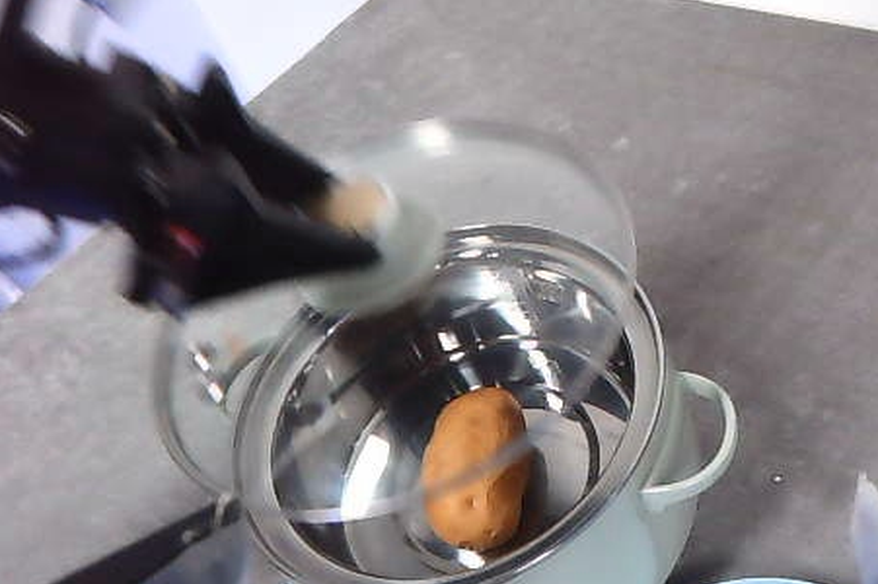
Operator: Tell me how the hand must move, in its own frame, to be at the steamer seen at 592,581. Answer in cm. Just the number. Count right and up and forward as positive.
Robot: 2, -18, 24
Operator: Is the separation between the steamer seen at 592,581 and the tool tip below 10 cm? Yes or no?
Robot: No
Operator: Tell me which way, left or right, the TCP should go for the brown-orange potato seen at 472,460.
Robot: left
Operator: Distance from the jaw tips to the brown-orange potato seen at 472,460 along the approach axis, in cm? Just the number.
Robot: 30
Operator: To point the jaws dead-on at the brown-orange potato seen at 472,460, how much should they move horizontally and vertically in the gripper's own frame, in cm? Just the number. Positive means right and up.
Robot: -5, -15
